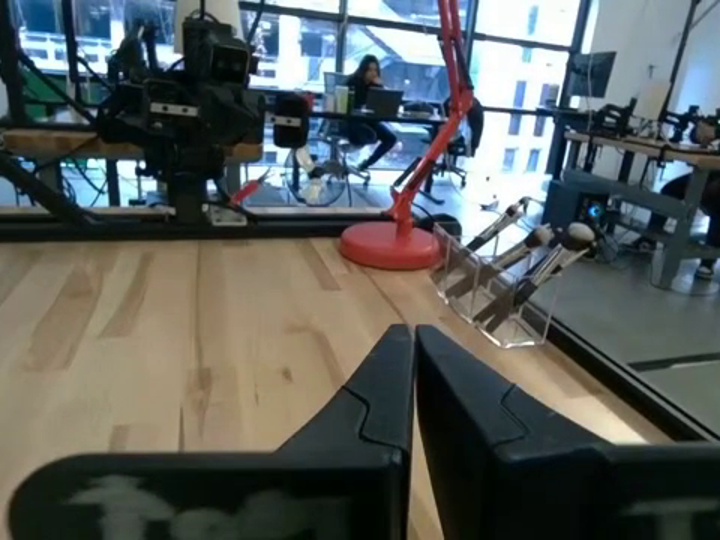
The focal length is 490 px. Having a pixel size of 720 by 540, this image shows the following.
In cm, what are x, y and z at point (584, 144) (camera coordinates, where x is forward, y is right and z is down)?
(370.4, 173.9, -97.1)

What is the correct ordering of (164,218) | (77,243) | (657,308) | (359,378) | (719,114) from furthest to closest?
(719,114)
(657,308)
(164,218)
(77,243)
(359,378)

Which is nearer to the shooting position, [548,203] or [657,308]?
[657,308]

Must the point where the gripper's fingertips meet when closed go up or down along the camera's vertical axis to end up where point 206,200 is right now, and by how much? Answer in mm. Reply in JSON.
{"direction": "up", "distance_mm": 120}

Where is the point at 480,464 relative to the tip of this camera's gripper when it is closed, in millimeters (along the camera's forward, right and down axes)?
(-45, 2, 8)

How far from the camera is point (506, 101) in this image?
504.5 cm

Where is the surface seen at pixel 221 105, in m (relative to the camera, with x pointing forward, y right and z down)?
(0.530, -0.150, -0.178)

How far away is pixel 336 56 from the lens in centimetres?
444.4

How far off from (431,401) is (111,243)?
0.692 meters

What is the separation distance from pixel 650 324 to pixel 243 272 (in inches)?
98.49

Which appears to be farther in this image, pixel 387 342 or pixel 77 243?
pixel 77 243

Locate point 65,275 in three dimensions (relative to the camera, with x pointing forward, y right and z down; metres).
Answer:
(0.572, -0.341, 0.006)

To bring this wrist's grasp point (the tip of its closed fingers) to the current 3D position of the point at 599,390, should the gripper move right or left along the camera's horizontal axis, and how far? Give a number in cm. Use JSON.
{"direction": "right", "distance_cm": 19.8}

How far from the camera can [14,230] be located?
654 millimetres

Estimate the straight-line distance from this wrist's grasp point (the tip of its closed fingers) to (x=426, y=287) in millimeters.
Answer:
514

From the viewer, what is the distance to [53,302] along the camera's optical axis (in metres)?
0.506

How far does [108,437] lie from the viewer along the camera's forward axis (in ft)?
1.090

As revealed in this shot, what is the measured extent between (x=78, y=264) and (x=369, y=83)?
413.9cm

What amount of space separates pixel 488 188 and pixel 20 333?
480.5cm

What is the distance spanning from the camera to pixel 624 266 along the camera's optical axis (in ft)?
10.940

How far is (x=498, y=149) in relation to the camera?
5.169 m

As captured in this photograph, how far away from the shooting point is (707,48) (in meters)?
3.422

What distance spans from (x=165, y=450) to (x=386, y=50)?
4831mm

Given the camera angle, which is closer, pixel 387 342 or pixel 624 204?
pixel 387 342

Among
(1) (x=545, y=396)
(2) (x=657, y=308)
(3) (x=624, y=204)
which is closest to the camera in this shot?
(1) (x=545, y=396)

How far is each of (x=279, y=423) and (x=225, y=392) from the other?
0.190ft

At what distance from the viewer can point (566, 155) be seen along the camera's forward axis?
159.13 inches
